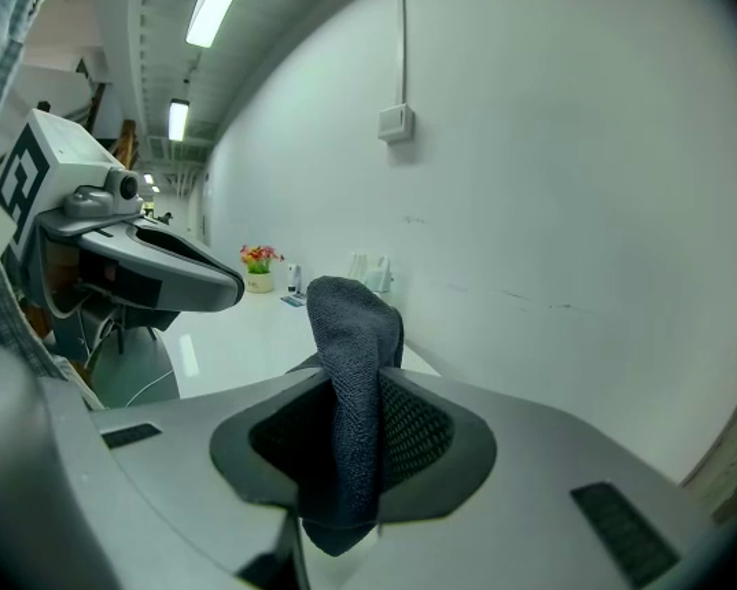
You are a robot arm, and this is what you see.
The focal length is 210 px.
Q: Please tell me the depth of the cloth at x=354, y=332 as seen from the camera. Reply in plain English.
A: The cloth at x=354, y=332 appears at a camera distance of 4.4 inches.
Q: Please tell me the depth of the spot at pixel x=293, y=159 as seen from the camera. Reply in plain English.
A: The spot at pixel x=293, y=159 appears at a camera distance of 32.5 inches.
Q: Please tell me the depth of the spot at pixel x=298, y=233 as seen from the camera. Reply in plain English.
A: The spot at pixel x=298, y=233 appears at a camera distance of 34.5 inches.
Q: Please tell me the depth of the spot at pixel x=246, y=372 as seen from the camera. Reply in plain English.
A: The spot at pixel x=246, y=372 appears at a camera distance of 14.4 inches.
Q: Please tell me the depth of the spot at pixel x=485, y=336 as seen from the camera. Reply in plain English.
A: The spot at pixel x=485, y=336 appears at a camera distance of 17.5 inches.
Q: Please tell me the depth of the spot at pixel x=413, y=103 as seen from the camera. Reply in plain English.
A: The spot at pixel x=413, y=103 appears at a camera distance of 16.5 inches.
